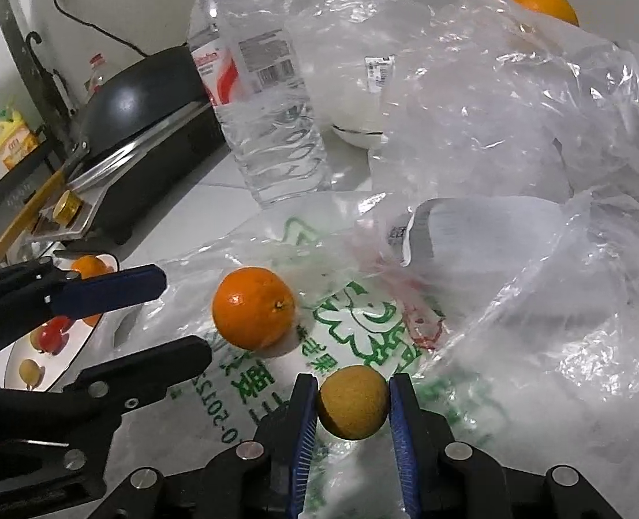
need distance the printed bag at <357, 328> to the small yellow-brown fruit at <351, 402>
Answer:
8.3 cm
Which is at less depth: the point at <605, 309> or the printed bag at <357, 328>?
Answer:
the point at <605, 309>
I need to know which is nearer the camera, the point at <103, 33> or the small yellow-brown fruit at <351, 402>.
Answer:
the small yellow-brown fruit at <351, 402>
